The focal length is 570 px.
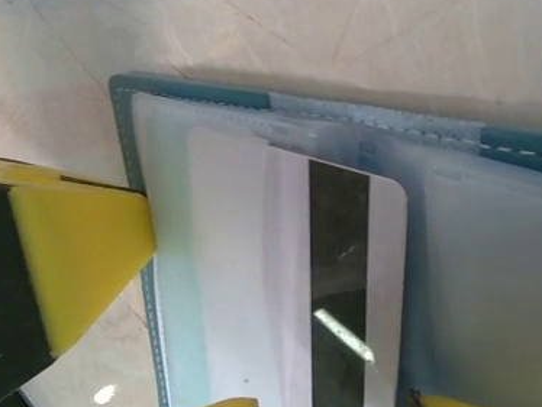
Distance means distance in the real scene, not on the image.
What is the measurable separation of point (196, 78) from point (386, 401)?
0.076m

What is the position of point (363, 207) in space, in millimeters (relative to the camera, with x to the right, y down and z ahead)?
(15, 1, 90)

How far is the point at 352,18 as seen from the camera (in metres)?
0.089

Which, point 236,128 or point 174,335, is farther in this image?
point 174,335

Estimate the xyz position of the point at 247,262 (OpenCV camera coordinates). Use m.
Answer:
(-0.005, 0.012, 0.120)

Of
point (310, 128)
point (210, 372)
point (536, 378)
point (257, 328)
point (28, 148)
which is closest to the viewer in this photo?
point (536, 378)

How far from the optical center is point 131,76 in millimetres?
140

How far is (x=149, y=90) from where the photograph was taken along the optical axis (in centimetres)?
13.5

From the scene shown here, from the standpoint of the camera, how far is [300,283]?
0.108m

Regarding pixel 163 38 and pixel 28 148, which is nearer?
pixel 163 38

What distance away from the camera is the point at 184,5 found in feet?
0.391

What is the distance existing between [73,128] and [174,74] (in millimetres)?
61

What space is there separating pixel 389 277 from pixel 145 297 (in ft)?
0.315

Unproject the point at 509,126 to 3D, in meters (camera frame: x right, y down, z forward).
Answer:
(0.032, -0.010, 0.075)

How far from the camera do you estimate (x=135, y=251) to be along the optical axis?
0.450ft

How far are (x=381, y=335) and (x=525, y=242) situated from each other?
0.104ft

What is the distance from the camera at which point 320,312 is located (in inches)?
4.15

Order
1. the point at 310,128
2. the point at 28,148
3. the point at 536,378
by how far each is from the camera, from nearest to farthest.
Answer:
the point at 536,378, the point at 310,128, the point at 28,148

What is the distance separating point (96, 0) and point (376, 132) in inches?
3.50

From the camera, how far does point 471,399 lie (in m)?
0.085

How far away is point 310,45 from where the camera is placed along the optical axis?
97mm

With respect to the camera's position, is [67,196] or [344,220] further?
[67,196]

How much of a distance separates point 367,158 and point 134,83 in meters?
0.071
